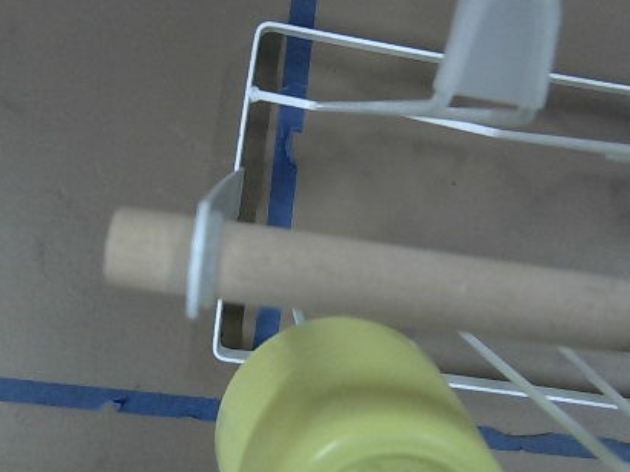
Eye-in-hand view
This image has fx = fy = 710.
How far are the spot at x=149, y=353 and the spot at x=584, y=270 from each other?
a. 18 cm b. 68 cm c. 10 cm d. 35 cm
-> a.
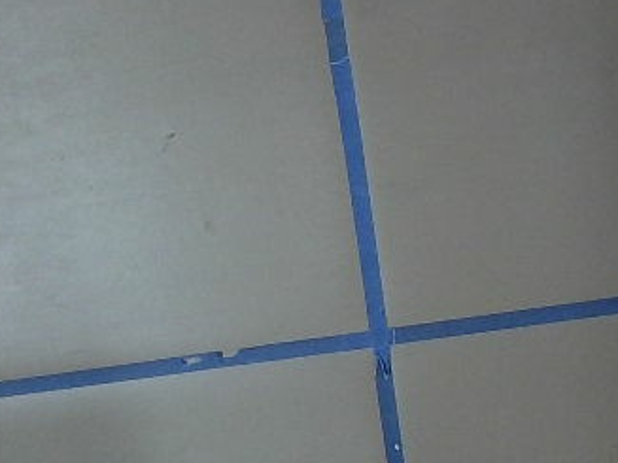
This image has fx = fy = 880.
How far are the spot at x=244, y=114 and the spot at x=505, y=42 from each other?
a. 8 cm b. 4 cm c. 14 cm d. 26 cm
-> c.
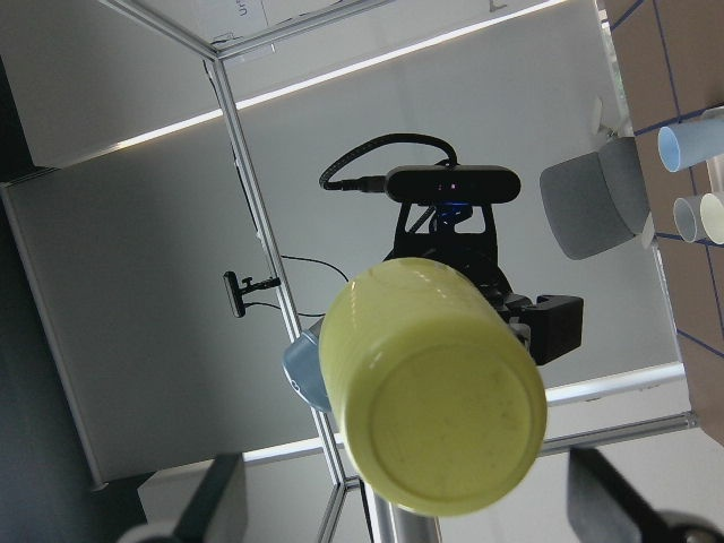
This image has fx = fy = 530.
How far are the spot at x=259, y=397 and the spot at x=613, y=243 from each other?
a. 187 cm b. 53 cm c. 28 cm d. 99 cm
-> a.
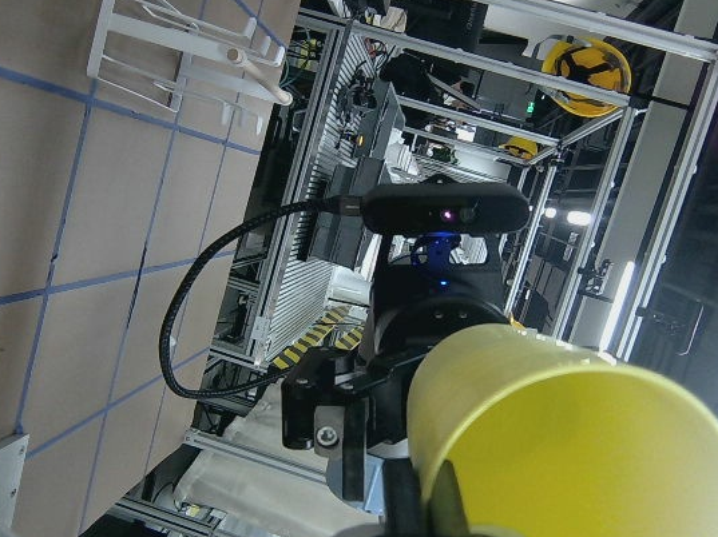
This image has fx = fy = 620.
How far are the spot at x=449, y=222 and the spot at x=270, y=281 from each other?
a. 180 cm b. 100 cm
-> a.
